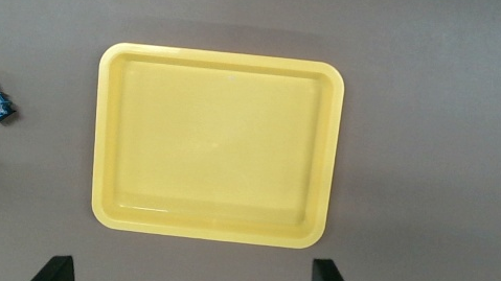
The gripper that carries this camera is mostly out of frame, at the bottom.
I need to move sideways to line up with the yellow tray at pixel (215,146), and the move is 0.3 cm right.
